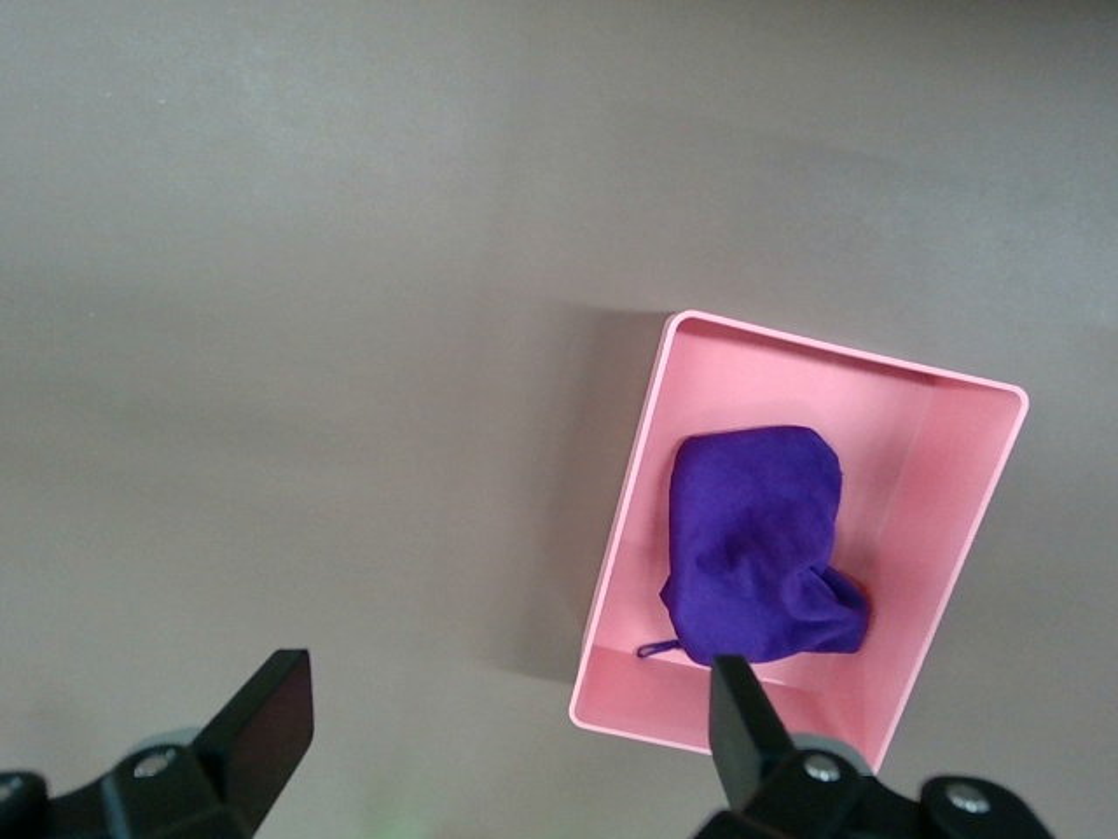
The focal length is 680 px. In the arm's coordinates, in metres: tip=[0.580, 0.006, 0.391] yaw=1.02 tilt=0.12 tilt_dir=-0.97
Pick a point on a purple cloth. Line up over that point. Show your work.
Purple cloth: at (755, 593)
Going straight down, the gripper lands at: (568, 388)
Offset right in the picture ~ 0.153 m
Offset up in the picture ~ -0.168 m
Picture right, in the arm's axes = (cos(yaw), sin(yaw)) = (cos(1.02), sin(1.02)) = (0.523, 0.852)
Picture up, in the arm's axes = (-sin(yaw), cos(yaw)) = (-0.852, 0.523)
Move = offset right * picture right + offset up * picture up = 0.153 * (0.523, 0.852) + (-0.168) * (-0.852, 0.523) = (0.223, 0.042) m
Goal = tip + move = (0.580, 0.006) + (0.223, 0.042) = (0.803, 0.048) m
Distance to move = sqrt(0.223**2 + 0.042**2) = 0.227 m
Lined up already (within 0.02 m)? 0.227 >= 0.02, so no
